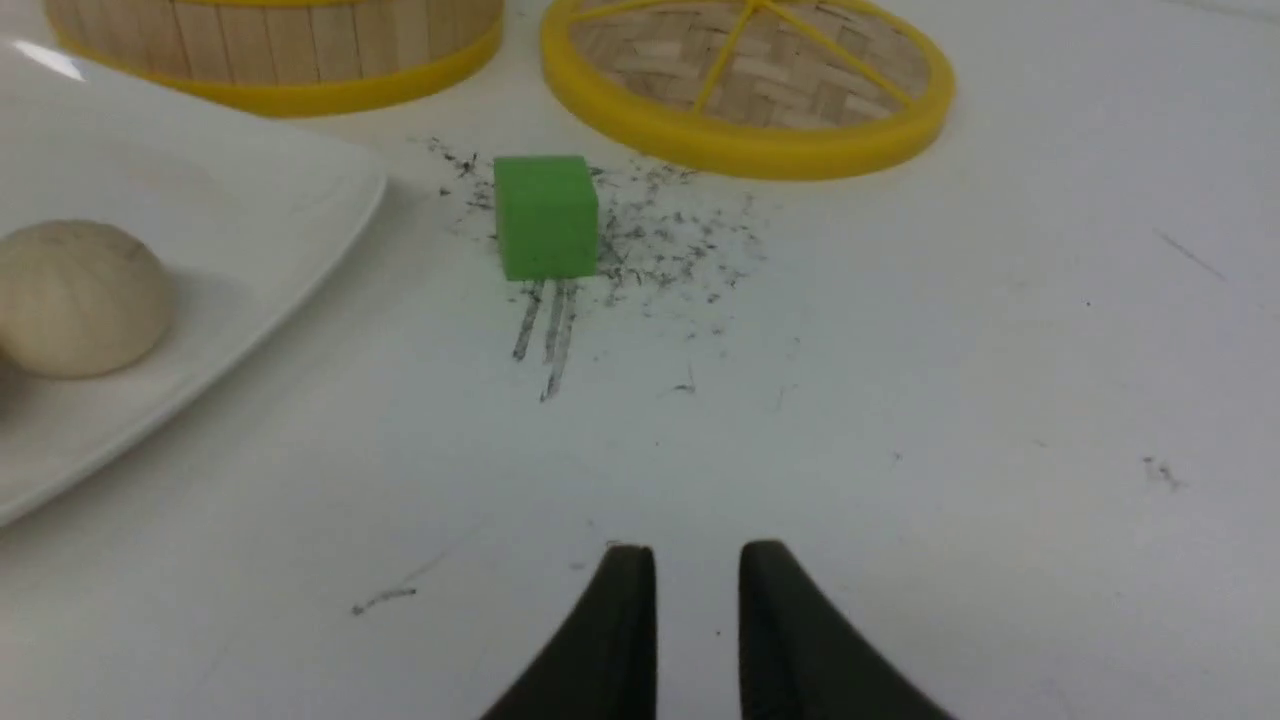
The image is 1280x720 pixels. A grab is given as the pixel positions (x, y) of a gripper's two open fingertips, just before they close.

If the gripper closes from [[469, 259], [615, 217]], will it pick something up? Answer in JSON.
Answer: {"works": true}

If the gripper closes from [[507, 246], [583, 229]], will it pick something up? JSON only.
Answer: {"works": false, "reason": "too_narrow"}

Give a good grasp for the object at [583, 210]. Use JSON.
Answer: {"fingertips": [[471, 239], [616, 231]]}

